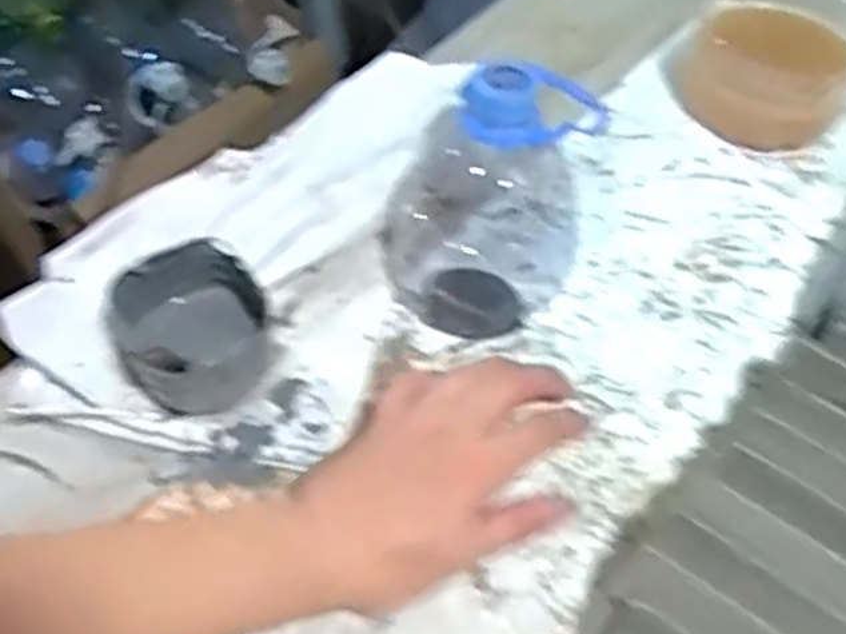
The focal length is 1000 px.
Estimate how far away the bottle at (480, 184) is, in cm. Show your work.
Endpoints: (554, 72), (435, 329)
True size ≈ 13.7 cm
Size in pixels = sqrt((554 - 435)^2 + (329 - 72)^2) = 283 px
Distance from the camera = focal length * true size / size in pixels = 1000 * 13.7 / 283 = 48.4 cm
